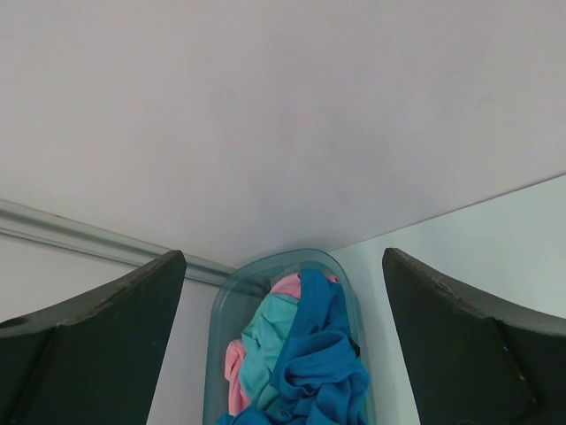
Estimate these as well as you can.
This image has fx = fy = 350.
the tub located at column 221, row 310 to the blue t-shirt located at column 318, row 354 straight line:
237mm.
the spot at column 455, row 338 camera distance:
87mm.
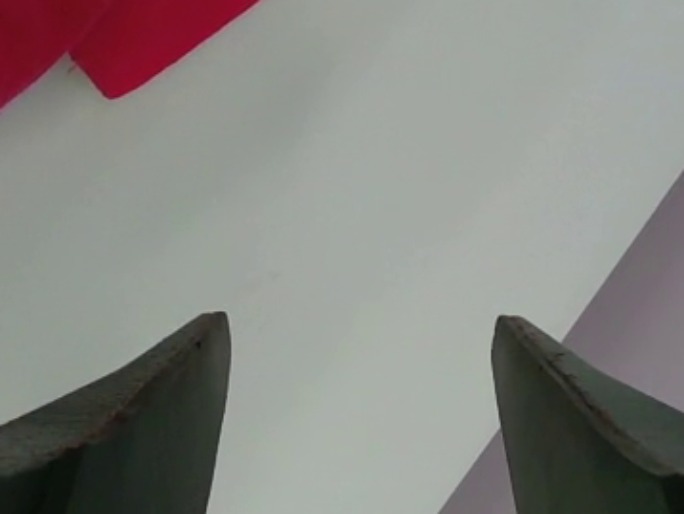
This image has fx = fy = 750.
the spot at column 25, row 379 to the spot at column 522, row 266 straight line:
264mm.
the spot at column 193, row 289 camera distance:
262mm.
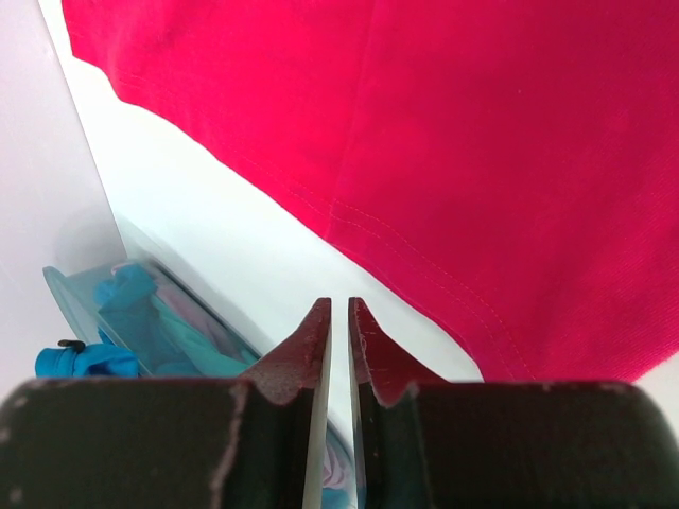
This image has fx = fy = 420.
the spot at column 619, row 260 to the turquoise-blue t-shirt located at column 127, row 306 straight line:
340mm.
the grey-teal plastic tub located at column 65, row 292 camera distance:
391mm.
